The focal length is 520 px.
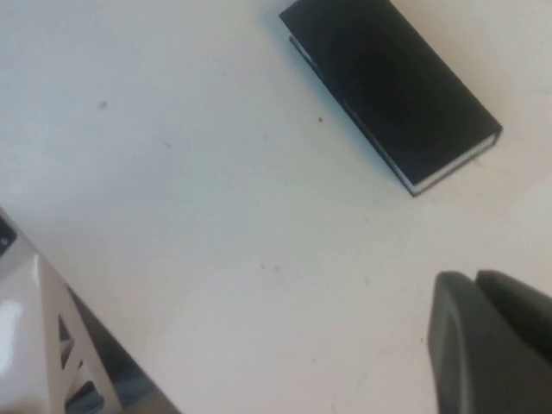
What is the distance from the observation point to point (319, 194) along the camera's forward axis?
15.70 inches

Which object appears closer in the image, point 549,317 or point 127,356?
point 549,317

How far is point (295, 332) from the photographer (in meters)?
0.382

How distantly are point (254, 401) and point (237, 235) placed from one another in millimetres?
123

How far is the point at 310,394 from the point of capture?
37.0 centimetres

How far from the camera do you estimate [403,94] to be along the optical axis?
36.3 centimetres

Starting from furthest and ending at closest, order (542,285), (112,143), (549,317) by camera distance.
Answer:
(112,143), (542,285), (549,317)

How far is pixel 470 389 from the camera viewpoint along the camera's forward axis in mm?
73

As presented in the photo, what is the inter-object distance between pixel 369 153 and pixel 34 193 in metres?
0.296

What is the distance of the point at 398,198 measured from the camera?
1.256 ft

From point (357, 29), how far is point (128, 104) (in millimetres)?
208

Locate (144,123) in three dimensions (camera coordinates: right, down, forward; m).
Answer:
(-0.108, -0.077, 0.451)

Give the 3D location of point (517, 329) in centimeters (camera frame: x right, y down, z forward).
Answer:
(4.3, 2.0, 9.0)

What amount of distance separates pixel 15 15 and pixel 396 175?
1.324 feet

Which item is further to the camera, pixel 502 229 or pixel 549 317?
pixel 502 229

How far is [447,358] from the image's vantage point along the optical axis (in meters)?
0.108

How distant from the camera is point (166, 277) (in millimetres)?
417

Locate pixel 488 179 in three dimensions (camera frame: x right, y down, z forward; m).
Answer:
(0.155, -0.023, 0.369)

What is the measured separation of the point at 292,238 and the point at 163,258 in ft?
0.354

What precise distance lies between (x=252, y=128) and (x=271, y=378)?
0.196m

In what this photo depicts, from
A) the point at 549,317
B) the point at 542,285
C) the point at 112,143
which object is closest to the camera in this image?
the point at 549,317

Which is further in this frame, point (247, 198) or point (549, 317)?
point (247, 198)

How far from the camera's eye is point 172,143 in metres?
0.440
